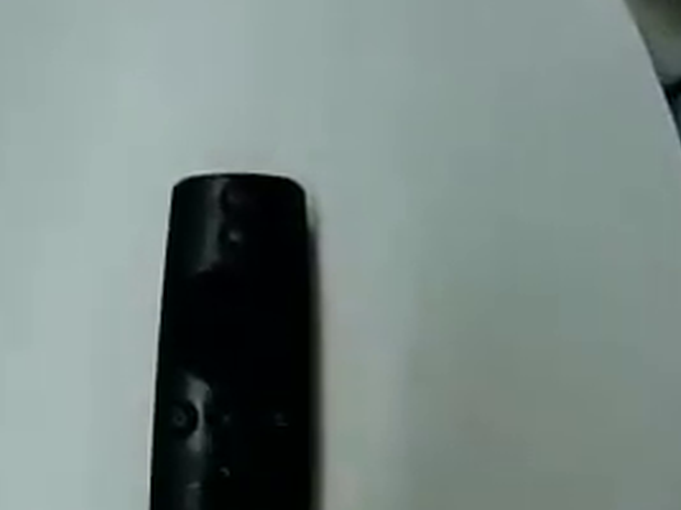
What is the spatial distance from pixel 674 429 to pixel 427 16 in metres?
0.180

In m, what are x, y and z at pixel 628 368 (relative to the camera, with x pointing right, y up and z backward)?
(0.095, -0.033, -0.154)

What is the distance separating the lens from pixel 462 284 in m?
0.158

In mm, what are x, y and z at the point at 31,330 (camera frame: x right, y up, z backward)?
(-86, -20, -133)

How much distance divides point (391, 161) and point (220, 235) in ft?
0.227

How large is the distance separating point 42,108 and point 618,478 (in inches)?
8.92

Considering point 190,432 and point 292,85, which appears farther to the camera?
point 292,85

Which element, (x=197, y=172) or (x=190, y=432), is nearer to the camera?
(x=190, y=432)

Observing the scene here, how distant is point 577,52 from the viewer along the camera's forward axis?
8.47 inches

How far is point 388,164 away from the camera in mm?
172

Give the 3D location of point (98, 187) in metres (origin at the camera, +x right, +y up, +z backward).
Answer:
(-0.074, 0.022, -0.155)

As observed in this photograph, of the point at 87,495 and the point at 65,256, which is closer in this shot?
the point at 87,495

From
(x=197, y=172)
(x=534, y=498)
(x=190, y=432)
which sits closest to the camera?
(x=190, y=432)

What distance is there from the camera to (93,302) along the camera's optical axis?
14.0 cm

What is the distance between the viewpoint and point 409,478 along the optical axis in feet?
0.434

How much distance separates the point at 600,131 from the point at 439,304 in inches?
4.26

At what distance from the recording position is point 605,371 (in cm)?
15.2

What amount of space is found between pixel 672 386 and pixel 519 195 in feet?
0.273

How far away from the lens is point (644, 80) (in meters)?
0.217

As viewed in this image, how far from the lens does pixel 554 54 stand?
211 mm

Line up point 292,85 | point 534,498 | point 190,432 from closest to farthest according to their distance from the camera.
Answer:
point 190,432, point 534,498, point 292,85

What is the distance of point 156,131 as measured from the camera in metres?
0.167

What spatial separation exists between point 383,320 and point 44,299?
97 millimetres
